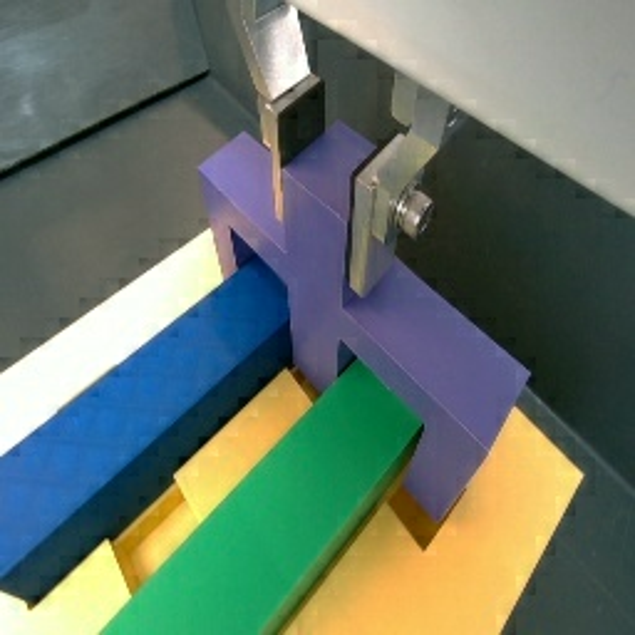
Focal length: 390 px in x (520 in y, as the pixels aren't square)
1. Could you check if pixel <549, 601> is closer to the camera than 500 mm?
Yes.
2. Find which of pixel <348, 164> and pixel <244, 197> lies farther from the camera. Answer in a sentence.
Of pixel <348, 164> and pixel <244, 197>, the one farther from the camera is pixel <244, 197>.
3. depth from camera for pixel <365, 529>
A rough figure will do. Answer in a sentence.
In this image, the depth of pixel <365, 529> is roughly 174 mm.
4. Next, the distance between pixel <348, 164> and pixel <412, 368>. A rough figure will do. Tell me briefly.
The distance from pixel <348, 164> to pixel <412, 368> is 60 mm.
5. What's the camera's distance to pixel <152, 234>? A rough figure will do. Tell me briefly.
The depth of pixel <152, 234> is 333 mm.
6. What's the length of the vector from pixel <155, 197> to pixel <152, 234>? A rough figure will do. Answer in a sentence.
Taking depth into account, pixel <155, 197> and pixel <152, 234> are 37 mm apart.
7. what is distance of pixel <155, 197> to the camera
A rough figure will do. Answer in a sentence.
As far as I can tell, pixel <155, 197> is 355 mm from the camera.
8. I want to know how far pixel <412, 368> is from the camera. A rough figure will do. Tell me briefly.
The camera is separated from pixel <412, 368> by 140 mm.
